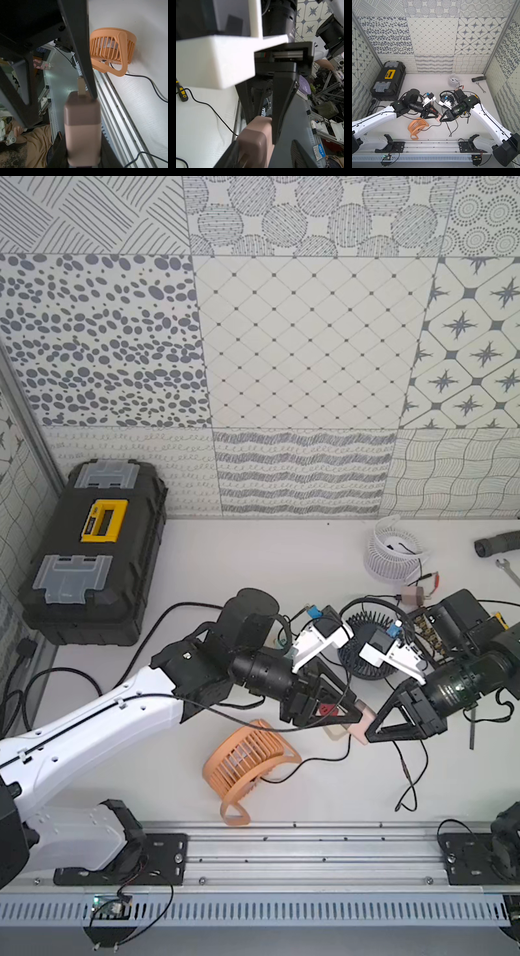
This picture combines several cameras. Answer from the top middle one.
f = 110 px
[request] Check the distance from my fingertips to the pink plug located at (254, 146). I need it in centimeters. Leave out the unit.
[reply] 1.2
